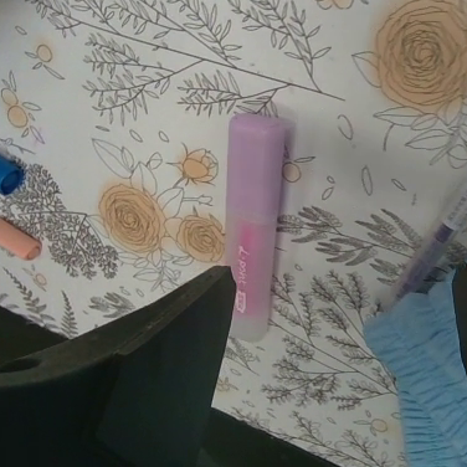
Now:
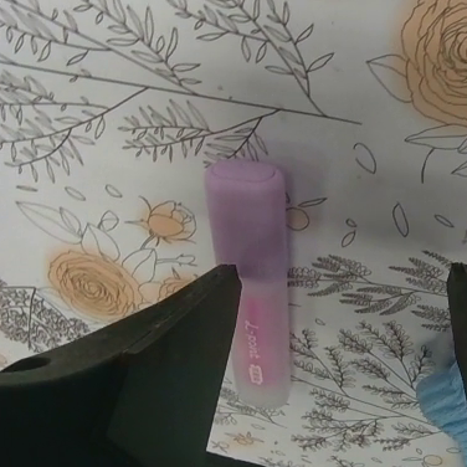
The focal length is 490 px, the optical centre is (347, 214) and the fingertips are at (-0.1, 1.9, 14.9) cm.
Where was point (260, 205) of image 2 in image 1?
[266, 146]
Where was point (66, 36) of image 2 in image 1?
[158, 18]
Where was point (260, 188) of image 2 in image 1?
[267, 132]
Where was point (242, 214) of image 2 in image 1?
[252, 154]
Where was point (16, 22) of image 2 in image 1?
[128, 6]
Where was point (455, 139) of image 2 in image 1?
[408, 118]
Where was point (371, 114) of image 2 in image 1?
[352, 94]
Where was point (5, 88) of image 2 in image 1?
[108, 51]
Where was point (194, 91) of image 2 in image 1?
[234, 65]
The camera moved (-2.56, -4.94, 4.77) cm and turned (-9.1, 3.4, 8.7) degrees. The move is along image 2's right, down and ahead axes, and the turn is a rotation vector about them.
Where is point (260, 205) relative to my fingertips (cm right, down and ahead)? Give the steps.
Match in image 1: (266, 146)
Lens distortion: small
With the camera's turn undone = (266, 146) rotated by (9.1, -3.4, -8.7) degrees = (217, 79)
Disparity in y = 79 - 205 = -126 px
Pixels from centre = 79 - 214 = -135 px
Depth = (focal length * move down - pixels from centre * move ahead) / disparity = (490 * (-4.94) - (-135) * 4.77) / (-126) = (-2420.6 - (-643.95)) / (-126) = -1776.65 / (-126) = 14.1 cm
Right of the camera = (x - centre x) * depth / focal length = (260 - 347) * 14.1 / 490 = -2.5 cm
Down from the camera = (y - centre y) * depth / focal length = (205 - 214) * 14.1 / 490 = -0.3 cm
From the fingertips = (right, down, depth) - fingertips = (-2.5, -0.3, 14.1) - (-0.1, 1.9, 14.9) = (-2.4, -2.2, -0.8) cm
Between the fingers? no
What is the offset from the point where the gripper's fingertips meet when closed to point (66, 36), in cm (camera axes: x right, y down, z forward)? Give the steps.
Match in image 1: (158, 18)
Lens distortion: small
With the camera's turn undone = (158, 18) rotated by (9.1, -3.4, -8.7) degrees = (70, -48)
Disparity in y = -48 - 36 = -84 px
Pixels from centre = -48 - 214 = -262 px
Depth = (focal length * move down - pixels from centre * move ahead) / disparity = (490 * (-4.94) - (-262) * 4.77) / (-84) = (-2420.6 - (-1249.74)) / (-84) = -1170.86 / (-84) = 13.9 cm
Right of the camera = (x - centre x) * depth / focal length = (66 - 347) * 13.9 / 490 = -8.0 cm
Down from the camera = (y - centre y) * depth / focal length = (36 - 214) * 13.9 / 490 = -5.0 cm
From the fingertips = (right, down, depth) - fingertips = (-8.0, -5.0, 13.9) - (-0.1, 1.9, 14.9) = (-7.9, -6.9, -1.0) cm
Between the fingers? no
